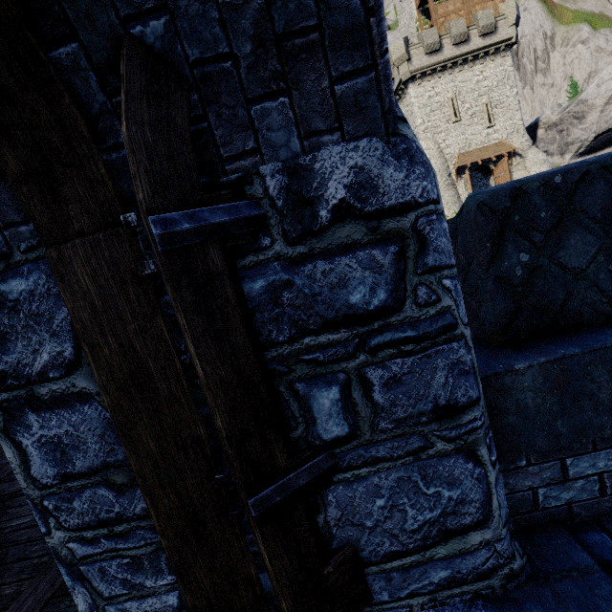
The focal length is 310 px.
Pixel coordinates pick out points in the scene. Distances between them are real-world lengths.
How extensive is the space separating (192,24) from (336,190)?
2.51ft

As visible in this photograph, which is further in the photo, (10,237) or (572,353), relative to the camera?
(572,353)

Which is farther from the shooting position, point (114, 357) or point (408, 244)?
point (114, 357)

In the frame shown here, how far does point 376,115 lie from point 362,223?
16.4 inches

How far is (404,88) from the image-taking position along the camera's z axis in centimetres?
3066

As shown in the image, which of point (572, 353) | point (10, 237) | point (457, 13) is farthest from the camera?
point (457, 13)

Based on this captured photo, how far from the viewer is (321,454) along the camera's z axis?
143 centimetres

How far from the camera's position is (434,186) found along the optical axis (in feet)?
4.33

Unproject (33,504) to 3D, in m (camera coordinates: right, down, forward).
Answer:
(-1.40, 1.02, 1.58)

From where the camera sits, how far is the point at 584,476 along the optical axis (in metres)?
1.78

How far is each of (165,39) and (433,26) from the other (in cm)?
4014

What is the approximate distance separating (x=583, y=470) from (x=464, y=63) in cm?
3905

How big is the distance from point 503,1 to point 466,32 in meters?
4.95

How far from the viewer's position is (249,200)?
1286mm

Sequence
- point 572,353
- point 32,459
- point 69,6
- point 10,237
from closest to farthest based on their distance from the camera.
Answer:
point 69,6, point 10,237, point 32,459, point 572,353

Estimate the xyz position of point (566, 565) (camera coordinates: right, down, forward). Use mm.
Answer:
(1361, 1356, 1598)

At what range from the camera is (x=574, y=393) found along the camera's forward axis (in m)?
1.69

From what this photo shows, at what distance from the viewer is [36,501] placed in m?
1.57

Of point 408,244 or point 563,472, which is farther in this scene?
point 563,472

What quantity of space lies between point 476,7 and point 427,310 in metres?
42.1

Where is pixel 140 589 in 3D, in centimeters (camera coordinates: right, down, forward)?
(-88, 150, 161)

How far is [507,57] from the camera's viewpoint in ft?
95.5

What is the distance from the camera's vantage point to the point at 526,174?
3028 cm
